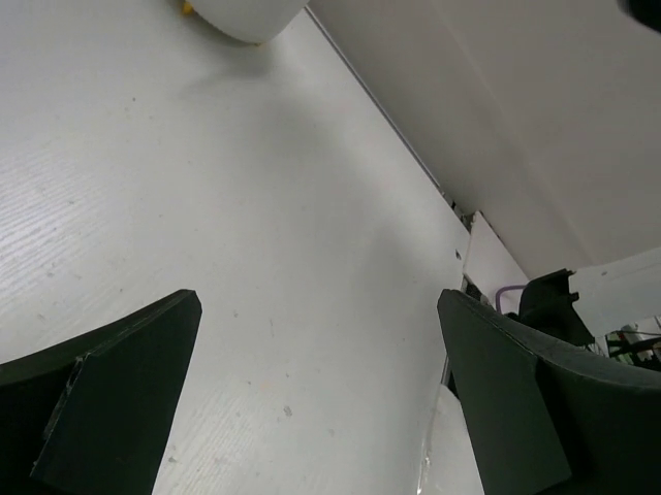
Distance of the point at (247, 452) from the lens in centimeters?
27.1 centimetres
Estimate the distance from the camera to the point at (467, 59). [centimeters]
61.2 centimetres
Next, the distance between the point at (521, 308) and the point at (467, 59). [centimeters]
38.8 centimetres
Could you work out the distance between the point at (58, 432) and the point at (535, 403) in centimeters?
9.3 centimetres
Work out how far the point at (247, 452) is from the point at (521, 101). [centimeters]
61.5 centimetres
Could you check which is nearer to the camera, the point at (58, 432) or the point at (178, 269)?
the point at (58, 432)
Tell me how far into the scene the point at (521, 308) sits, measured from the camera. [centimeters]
47.3 centimetres
